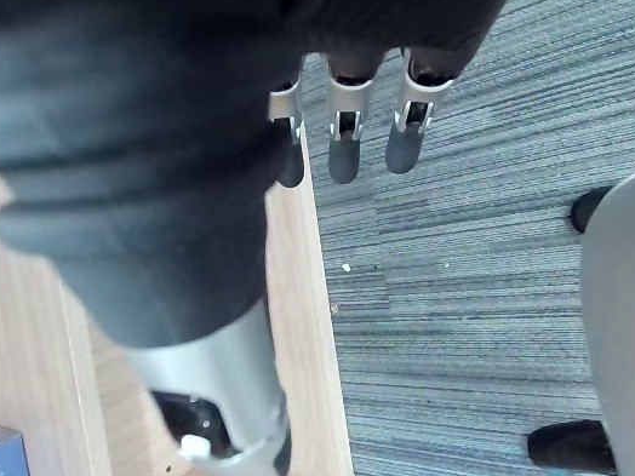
Operator: Please compute the straight-line distance between the surface at [245, 449] and the surface at [610, 170].
Robot: The real-world distance between the surface at [245, 449] and the surface at [610, 170] is approximately 23.8 inches.
Operator: depth from camera for the surface at [472, 70]
Robot: From the lens, the surface at [472, 70] is about 22.6 inches away.
Operator: please estimate depth for the surface at [245, 449]
Robot: In camera coordinates, the surface at [245, 449] has a depth of 2.6 inches.
Operator: please estimate depth for the surface at [305, 439]
Robot: Relative to the camera, the surface at [305, 439] sits at a depth of 26.5 inches.
Operator: Work out whether the surface at [76, 253] or the surface at [501, 27] is the more distant one.
Robot: Of the two, the surface at [76, 253] and the surface at [501, 27], the farther is the surface at [501, 27].
Operator: what depth is the surface at [610, 170] at
Robot: In this image, the depth of the surface at [610, 170] is roughly 19.9 inches.
Operator: Tell me the distance between the surface at [365, 173] and the surface at [472, 70].
Robot: A straight line from the surface at [365, 173] to the surface at [472, 70] would be 8.5 inches long.
